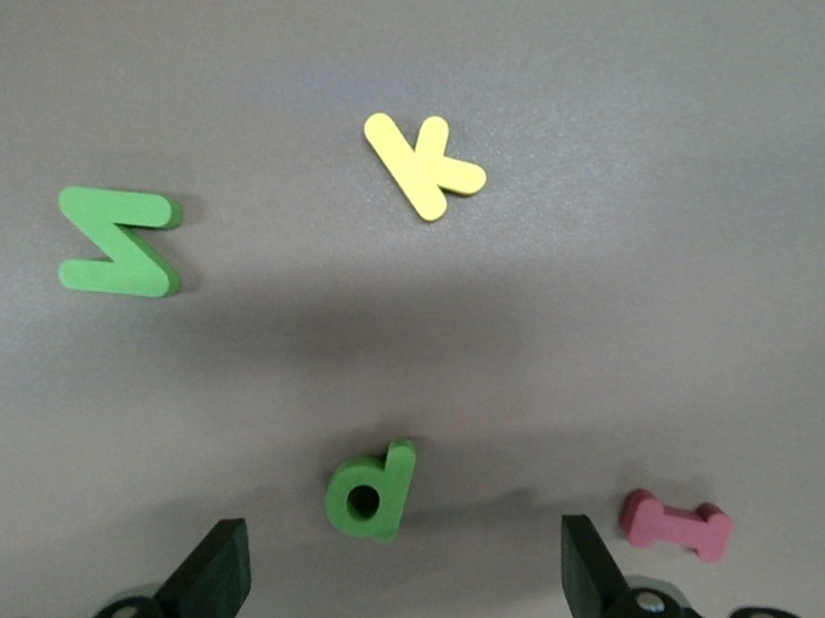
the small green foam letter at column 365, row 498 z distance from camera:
17cm.
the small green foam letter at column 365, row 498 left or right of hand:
Left.
